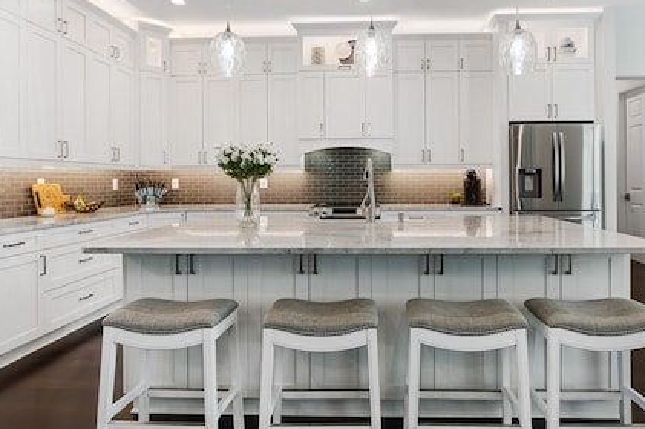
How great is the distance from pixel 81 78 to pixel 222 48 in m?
2.24

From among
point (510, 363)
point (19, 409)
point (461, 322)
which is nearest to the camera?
point (461, 322)

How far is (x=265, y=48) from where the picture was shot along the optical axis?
18.3 ft

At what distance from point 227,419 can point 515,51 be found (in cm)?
247

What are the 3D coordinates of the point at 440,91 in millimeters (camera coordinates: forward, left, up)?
(5311, -1275, 1329)

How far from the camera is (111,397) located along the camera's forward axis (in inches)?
82.7

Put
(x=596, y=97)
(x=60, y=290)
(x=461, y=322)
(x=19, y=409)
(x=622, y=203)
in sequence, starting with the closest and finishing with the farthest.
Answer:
(x=461, y=322), (x=19, y=409), (x=60, y=290), (x=596, y=97), (x=622, y=203)

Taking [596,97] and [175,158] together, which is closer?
[596,97]

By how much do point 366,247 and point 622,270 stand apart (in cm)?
129

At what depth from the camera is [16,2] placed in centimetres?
369

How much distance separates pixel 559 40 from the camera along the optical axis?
4.93 metres

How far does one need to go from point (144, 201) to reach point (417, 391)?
4.55m

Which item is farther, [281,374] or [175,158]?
[175,158]

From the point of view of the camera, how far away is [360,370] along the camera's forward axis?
8.08 feet

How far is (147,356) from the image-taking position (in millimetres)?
2539

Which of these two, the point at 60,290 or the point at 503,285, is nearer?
the point at 503,285

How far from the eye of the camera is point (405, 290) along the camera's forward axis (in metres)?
2.45

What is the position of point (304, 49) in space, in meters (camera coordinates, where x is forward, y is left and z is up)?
(5.39, 0.19, 1.77)

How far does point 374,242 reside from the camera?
218cm

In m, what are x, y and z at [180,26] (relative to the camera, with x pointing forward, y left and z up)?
(5.57, 1.54, 2.06)

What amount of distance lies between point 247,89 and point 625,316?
4.58 meters

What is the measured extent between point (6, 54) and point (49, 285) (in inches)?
64.7

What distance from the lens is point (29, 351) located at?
3.73 metres
